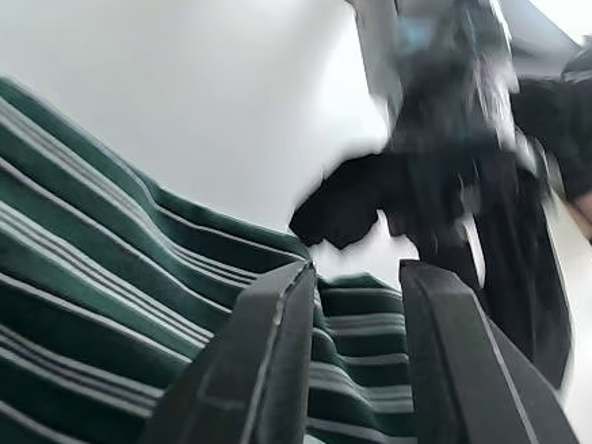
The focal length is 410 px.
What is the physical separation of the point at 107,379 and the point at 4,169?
9.6cm

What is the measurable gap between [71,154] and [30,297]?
2.97 inches

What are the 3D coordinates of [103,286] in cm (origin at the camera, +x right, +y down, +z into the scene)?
(-7.4, 2.6, 16.9)

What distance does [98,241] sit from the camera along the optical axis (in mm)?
184

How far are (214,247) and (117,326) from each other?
70 mm

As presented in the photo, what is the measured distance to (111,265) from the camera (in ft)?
0.586

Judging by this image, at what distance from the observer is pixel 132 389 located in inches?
5.80

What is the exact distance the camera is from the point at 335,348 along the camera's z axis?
206mm

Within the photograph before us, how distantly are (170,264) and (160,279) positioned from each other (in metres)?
0.010

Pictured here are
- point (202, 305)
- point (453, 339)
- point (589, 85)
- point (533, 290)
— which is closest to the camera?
point (453, 339)

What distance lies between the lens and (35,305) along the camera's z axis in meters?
0.152

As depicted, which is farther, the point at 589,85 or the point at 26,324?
the point at 589,85

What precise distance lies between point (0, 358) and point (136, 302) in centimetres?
4.5

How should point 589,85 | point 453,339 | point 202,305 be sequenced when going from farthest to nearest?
point 589,85, point 202,305, point 453,339

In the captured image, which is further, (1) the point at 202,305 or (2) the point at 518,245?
(1) the point at 202,305

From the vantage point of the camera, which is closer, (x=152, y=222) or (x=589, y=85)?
(x=152, y=222)

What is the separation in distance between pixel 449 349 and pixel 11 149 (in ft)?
0.644

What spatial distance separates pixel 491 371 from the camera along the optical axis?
0.057 meters

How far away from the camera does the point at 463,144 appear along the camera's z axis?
0.487 feet

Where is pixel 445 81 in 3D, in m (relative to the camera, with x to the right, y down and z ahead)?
(0.056, -0.052, 0.154)

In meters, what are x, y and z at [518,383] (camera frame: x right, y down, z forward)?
(0.033, 0.024, 0.055)

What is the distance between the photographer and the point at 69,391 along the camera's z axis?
14.2 centimetres

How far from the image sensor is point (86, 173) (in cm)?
20.1
